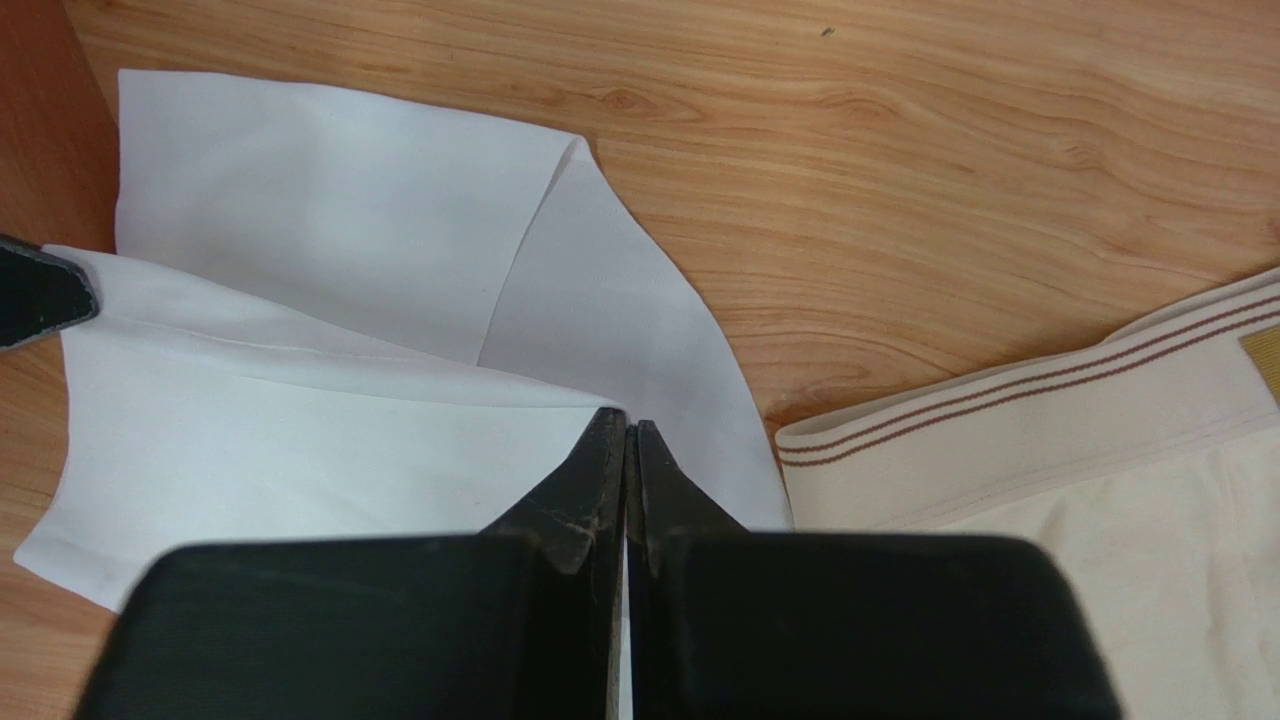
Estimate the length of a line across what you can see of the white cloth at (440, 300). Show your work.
Physical size ~ 17.6 cm
Edges: (64, 346), (678, 272)
Apparent size = sqrt((678 - 64)**2 + (346 - 272)**2) = 618 px
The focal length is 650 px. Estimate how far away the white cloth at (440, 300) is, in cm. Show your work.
Distance = focal length * physical size / apparent size = 650 * 17.6 / 618 = 18.5 cm
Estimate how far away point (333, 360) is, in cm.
17.7
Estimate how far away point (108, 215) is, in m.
0.178
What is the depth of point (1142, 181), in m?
0.169
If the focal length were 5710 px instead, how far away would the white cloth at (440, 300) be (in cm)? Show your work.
Distance = focal length * physical size / apparent size = 5710 * 17.6 / 618 = 162.6 cm
